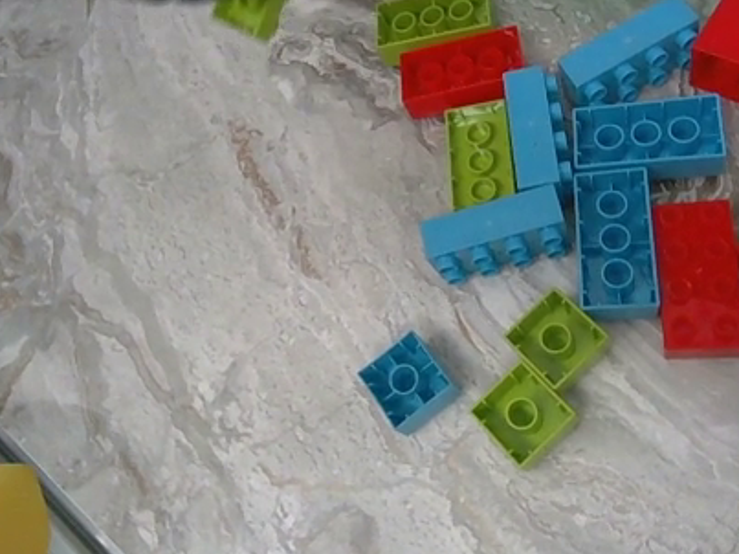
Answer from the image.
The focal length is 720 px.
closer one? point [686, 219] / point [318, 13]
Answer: point [686, 219]
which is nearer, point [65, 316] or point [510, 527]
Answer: point [510, 527]
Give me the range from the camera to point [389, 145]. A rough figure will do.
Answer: 15 in
